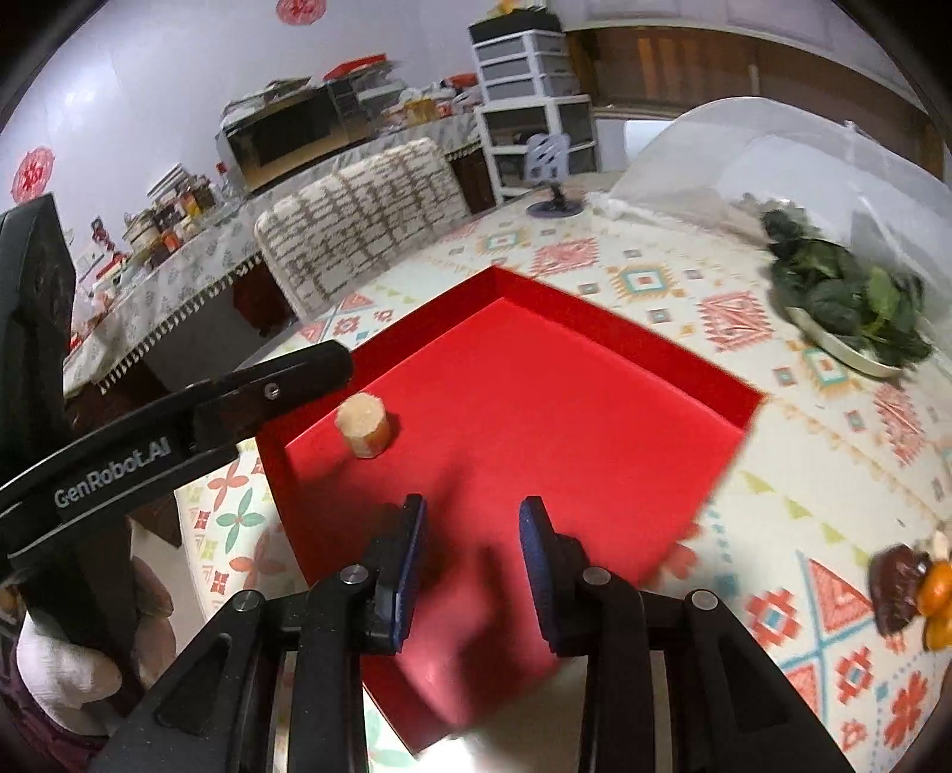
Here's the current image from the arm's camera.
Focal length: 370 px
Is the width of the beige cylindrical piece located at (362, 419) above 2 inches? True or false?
False.

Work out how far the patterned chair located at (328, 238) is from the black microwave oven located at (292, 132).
30.4 inches.

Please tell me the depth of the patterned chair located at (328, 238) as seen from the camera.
21.0 inches.

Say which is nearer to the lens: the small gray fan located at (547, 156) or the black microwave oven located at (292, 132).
The small gray fan.

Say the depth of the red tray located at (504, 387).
9.5 inches.

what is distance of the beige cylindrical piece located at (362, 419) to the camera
8.6 inches.

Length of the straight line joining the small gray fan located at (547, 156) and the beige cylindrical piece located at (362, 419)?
16.2 inches.

